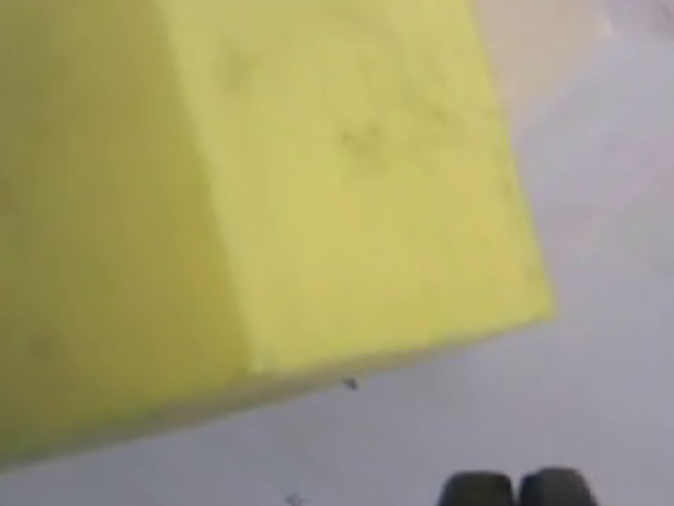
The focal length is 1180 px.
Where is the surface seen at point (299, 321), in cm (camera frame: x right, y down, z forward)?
(-0.3, 0.6, 10.7)

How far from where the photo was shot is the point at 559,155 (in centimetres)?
17.5

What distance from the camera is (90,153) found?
4.35 inches

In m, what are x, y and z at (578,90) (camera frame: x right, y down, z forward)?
(0.032, -0.021, 0.154)

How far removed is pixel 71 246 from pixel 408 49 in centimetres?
4.6

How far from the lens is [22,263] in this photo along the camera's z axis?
116mm

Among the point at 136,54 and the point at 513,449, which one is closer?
the point at 136,54

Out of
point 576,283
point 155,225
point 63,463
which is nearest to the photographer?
point 155,225

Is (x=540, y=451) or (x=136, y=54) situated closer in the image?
(x=136, y=54)

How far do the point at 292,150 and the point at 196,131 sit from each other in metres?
0.012

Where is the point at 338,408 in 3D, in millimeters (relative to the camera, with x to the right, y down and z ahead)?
(0, 35, 267)

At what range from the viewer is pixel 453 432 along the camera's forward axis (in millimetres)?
250

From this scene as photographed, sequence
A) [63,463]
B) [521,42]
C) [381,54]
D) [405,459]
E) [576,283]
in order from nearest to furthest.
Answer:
[381,54], [521,42], [576,283], [405,459], [63,463]

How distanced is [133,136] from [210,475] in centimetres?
19.2

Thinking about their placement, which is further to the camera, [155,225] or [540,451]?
[540,451]

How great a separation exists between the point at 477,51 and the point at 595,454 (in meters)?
0.108

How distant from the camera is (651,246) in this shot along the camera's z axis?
223mm

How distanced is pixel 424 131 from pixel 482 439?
125 mm

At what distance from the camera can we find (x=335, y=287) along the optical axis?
113 mm

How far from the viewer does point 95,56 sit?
0.361 feet

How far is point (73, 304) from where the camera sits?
0.112 meters

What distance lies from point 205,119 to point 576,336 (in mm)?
143

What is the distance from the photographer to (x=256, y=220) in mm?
107
